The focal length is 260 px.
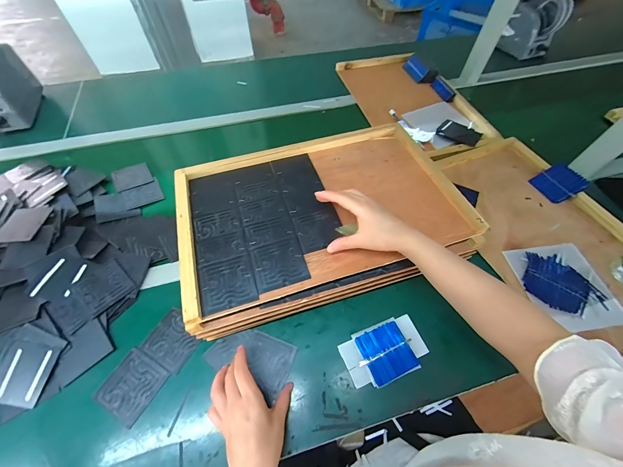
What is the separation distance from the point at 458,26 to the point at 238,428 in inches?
86.64

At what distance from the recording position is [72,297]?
0.451m

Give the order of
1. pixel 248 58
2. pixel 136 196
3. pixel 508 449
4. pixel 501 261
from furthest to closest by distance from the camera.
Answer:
pixel 248 58, pixel 136 196, pixel 501 261, pixel 508 449

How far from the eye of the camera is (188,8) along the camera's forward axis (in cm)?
177.2

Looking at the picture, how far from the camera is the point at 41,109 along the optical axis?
30.77 inches

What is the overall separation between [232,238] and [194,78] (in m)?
1.987

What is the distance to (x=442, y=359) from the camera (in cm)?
40.9

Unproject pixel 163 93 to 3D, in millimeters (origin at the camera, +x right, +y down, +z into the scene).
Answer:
(-1076, -1024, 1931)

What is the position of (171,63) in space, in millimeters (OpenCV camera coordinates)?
(-1047, -1269, 1979)

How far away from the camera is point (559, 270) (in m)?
0.483

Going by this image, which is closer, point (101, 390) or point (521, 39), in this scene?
point (101, 390)

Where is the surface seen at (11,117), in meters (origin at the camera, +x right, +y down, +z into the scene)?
(-0.752, -0.292, 0.665)

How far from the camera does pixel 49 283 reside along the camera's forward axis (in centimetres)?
45.3

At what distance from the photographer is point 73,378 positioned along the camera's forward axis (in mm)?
403

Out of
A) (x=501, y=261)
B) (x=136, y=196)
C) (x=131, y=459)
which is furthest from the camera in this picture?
(x=136, y=196)

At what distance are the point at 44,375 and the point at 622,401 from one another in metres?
0.702

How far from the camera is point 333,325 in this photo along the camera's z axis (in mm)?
449

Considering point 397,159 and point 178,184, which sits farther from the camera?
point 397,159

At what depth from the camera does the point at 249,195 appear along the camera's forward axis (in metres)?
0.486

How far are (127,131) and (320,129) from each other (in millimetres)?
1343

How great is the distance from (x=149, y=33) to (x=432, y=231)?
232.7cm

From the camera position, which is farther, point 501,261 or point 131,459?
point 501,261

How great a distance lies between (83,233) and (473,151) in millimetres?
883
